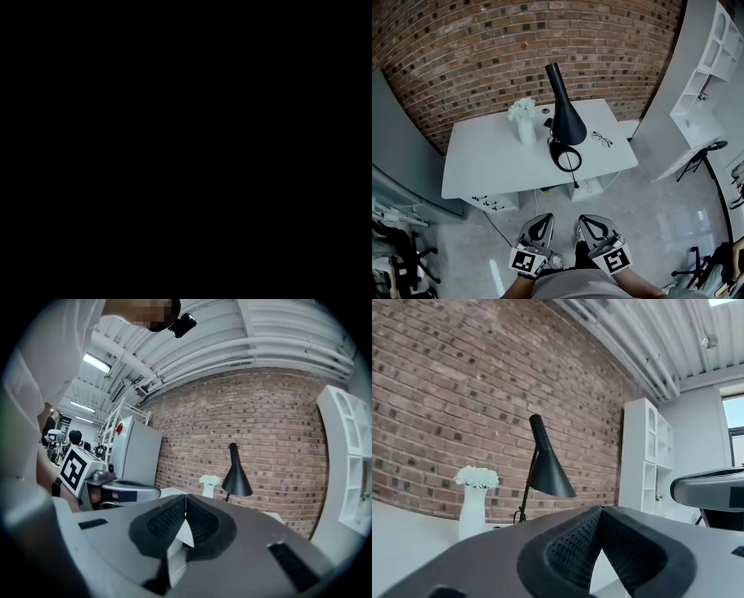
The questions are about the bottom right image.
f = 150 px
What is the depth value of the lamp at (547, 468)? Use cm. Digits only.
42.9
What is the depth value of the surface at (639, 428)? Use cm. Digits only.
129.2
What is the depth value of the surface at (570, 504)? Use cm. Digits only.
108.7
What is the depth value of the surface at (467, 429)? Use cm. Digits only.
75.5
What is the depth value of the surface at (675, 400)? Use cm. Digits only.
204.7
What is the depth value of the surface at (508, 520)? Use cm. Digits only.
84.4
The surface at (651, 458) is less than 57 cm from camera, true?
No
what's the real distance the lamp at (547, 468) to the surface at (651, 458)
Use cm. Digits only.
124.1
